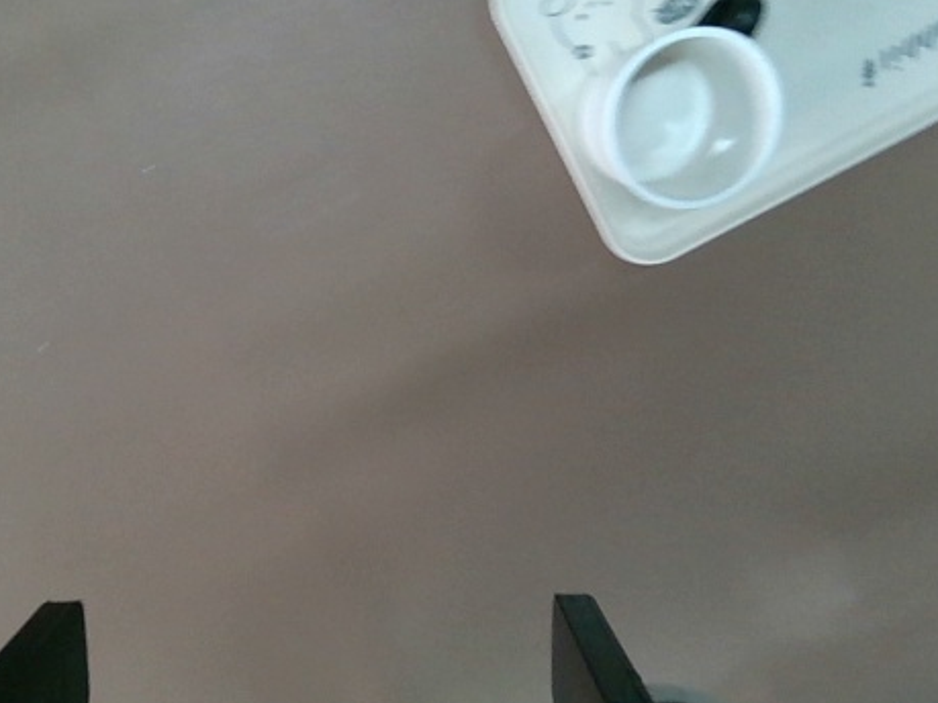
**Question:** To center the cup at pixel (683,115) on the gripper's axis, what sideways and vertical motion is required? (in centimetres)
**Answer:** Shift 20.5cm right and 16.0cm up.

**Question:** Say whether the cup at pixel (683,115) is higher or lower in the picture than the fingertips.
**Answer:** The cup at pixel (683,115) is higher in the picture.

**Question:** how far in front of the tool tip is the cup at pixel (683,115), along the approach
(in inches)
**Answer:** 13.7in from the fingertips.

